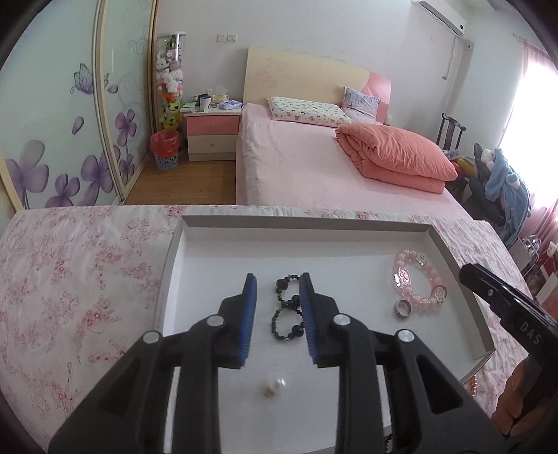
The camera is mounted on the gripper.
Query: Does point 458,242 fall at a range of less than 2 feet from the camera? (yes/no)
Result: yes
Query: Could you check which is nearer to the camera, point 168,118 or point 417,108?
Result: point 168,118
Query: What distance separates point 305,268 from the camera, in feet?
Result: 0.7 feet
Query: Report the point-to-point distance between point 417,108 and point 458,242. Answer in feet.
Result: 8.6 feet
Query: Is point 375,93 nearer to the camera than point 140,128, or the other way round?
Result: point 140,128
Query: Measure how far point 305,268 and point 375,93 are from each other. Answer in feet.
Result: 7.4 feet
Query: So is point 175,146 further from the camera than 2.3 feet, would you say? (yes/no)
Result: yes
